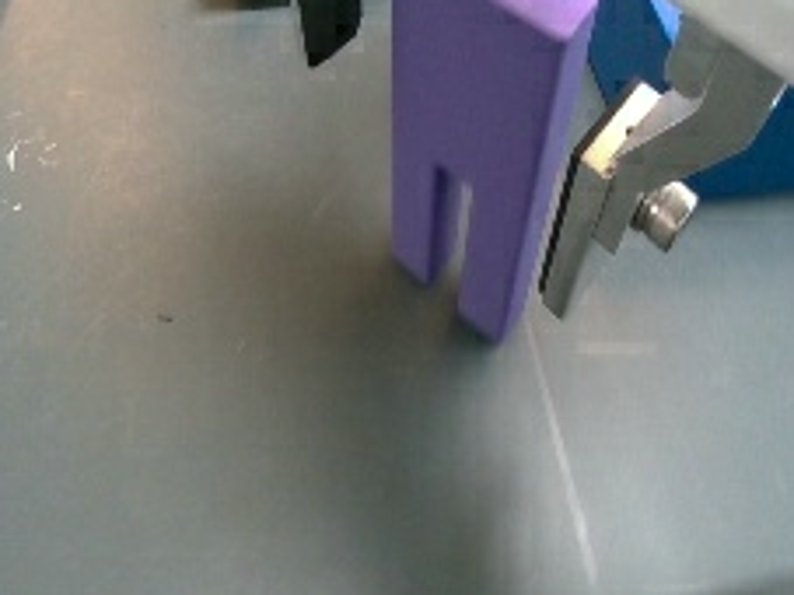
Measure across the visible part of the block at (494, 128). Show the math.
Physical size ≈ 5.4 cm
Endpoints: (392, 108), (563, 142)
Apparent size = √((563 - 392)² + (142 - 108)²) = 174 px
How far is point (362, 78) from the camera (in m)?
0.271
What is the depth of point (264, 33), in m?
0.286
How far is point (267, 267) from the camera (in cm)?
21.4
